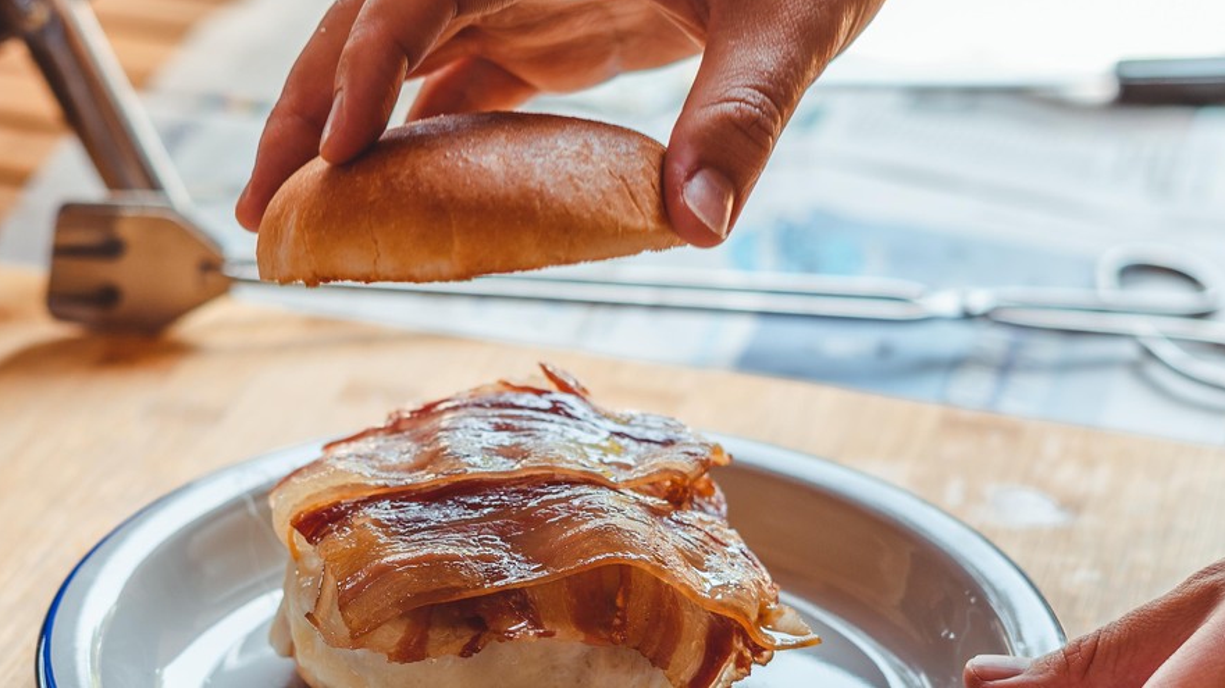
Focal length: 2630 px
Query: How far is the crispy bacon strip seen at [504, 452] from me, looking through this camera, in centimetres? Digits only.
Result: 60.4
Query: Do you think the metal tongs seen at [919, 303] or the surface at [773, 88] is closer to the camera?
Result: surface at [773, 88]
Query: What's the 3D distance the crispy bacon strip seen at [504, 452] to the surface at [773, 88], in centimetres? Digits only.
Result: 10.5
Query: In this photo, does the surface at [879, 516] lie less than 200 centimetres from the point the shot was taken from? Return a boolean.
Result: True
